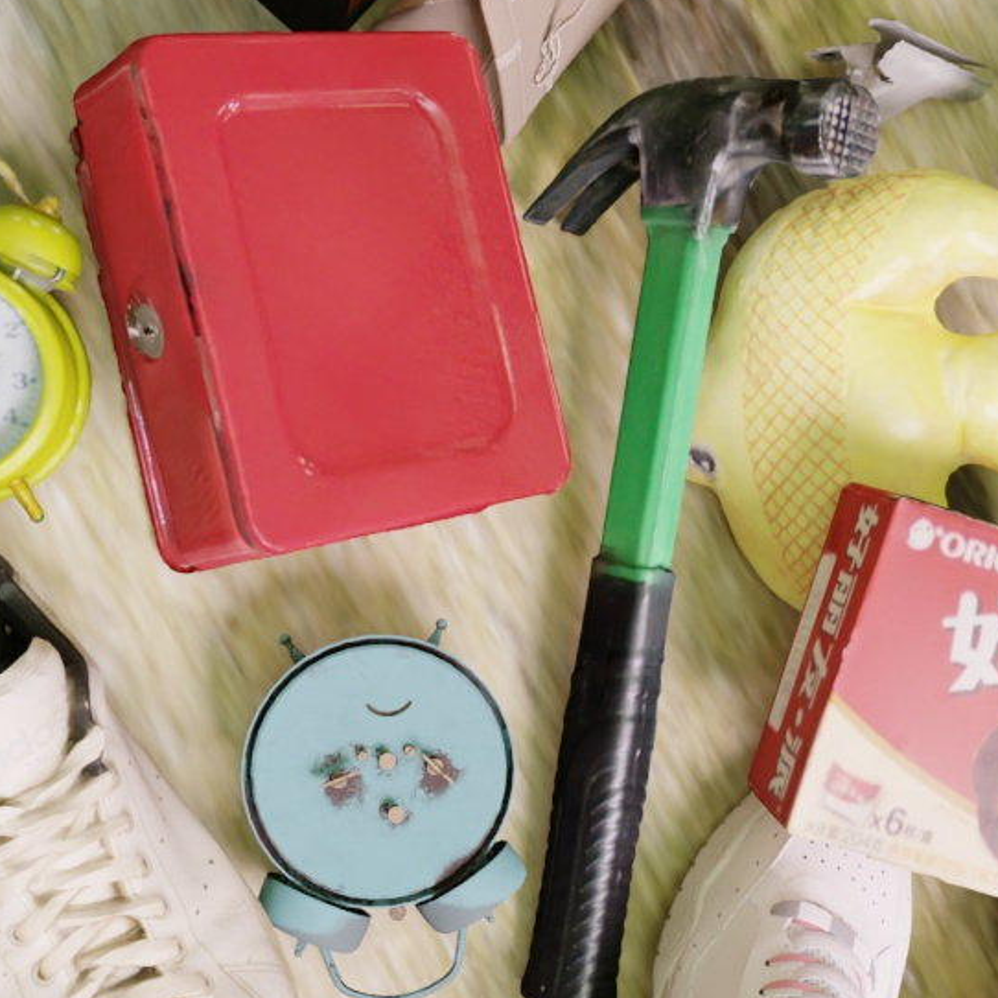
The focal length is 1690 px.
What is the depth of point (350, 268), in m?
0.474
